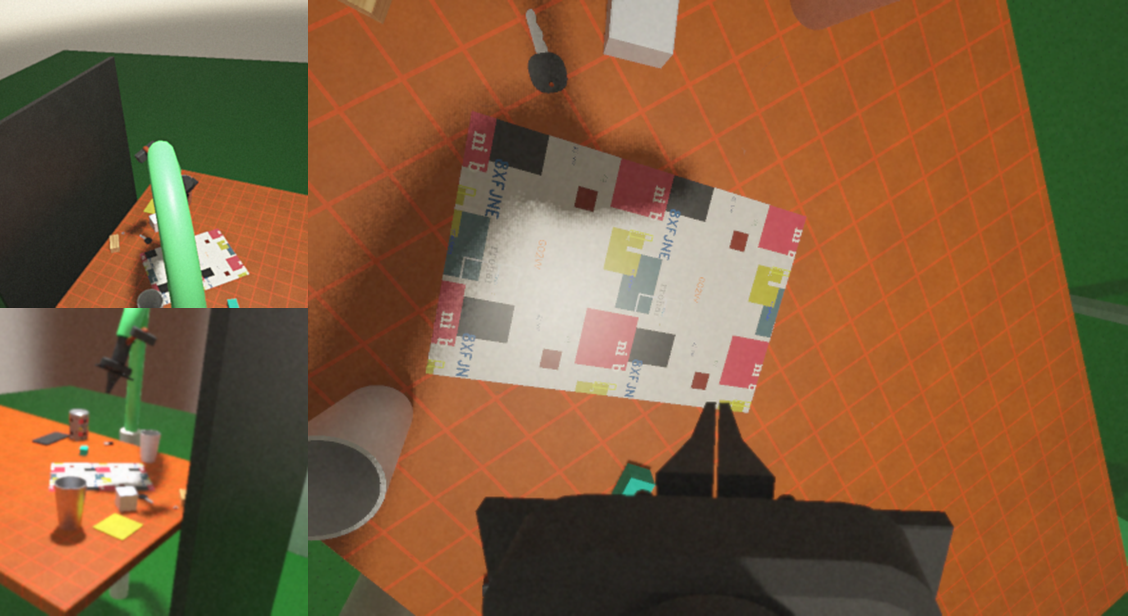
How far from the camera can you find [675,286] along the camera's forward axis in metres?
0.42

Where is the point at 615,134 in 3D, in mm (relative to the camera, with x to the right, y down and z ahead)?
(-84, -143, 377)

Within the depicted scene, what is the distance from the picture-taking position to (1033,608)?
2.468 feet

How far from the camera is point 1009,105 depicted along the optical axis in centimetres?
49.6

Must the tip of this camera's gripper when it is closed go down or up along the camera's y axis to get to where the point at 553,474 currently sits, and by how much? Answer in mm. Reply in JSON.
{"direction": "down", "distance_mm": 116}

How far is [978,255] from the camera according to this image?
0.53 metres

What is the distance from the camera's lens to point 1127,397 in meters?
2.12

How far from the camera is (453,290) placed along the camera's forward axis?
1.199ft

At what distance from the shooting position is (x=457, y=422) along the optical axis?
1.283 feet

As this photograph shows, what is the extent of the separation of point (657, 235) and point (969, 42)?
0.37 meters

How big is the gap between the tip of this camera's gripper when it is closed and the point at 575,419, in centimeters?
28.8

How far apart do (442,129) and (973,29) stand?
49.9 centimetres

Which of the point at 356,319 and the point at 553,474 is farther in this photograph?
the point at 553,474

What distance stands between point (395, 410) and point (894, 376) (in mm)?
488

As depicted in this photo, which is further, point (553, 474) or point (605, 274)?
point (553, 474)

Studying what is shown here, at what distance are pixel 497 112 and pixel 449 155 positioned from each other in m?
0.05

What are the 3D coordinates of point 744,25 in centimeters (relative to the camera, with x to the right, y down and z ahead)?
(2.2, -24.0, 38.8)

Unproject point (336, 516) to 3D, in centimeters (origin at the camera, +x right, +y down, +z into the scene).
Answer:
(-25.0, 13.6, 29.9)

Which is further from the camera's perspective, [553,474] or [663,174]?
[553,474]

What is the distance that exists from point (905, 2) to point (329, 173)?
501 millimetres

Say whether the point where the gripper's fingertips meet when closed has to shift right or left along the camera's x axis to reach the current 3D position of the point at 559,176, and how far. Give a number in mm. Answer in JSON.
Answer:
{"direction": "left", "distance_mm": 128}

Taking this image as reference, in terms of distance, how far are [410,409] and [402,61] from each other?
260 millimetres

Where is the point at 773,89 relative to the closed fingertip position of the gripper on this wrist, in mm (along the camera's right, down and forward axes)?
(50, -236, 234)

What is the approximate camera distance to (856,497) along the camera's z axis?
1.848ft

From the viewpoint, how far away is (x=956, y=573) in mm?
664
